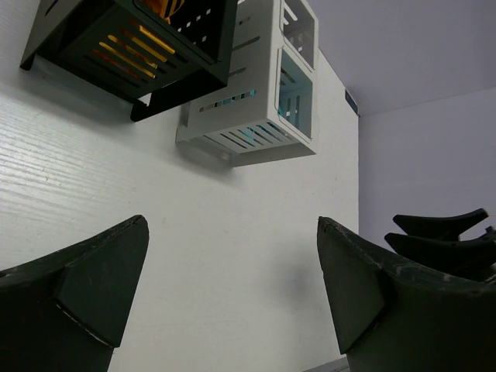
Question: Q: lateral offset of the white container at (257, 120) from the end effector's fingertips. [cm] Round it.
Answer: right 2 cm

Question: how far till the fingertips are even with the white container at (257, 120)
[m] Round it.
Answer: 0.15 m

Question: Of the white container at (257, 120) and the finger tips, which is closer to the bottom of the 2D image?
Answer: the finger tips

